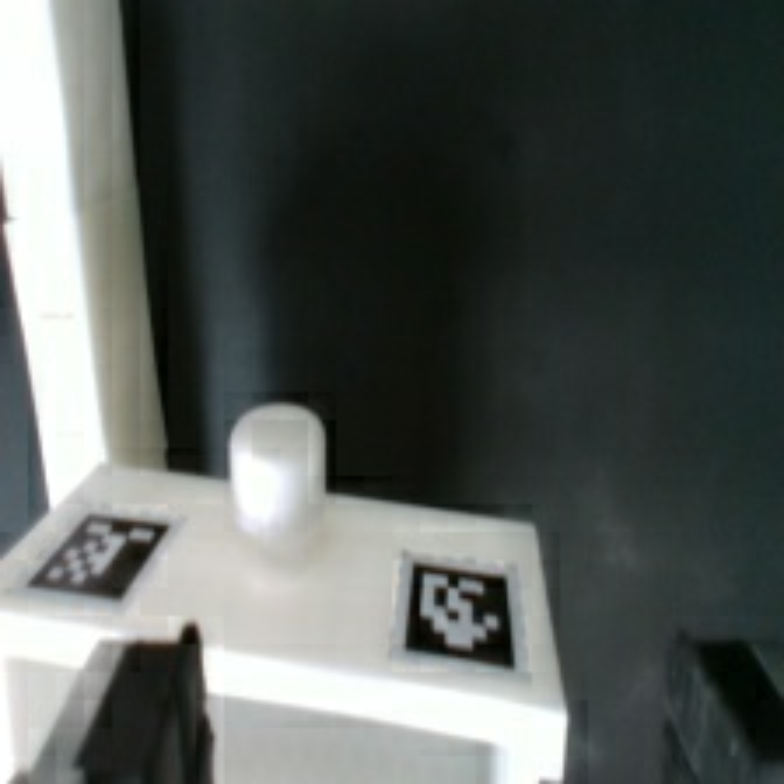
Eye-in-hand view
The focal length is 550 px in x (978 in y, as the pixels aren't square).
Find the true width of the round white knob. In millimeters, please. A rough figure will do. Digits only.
17
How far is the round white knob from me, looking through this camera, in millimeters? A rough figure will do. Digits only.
103
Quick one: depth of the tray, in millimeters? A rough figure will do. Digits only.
112
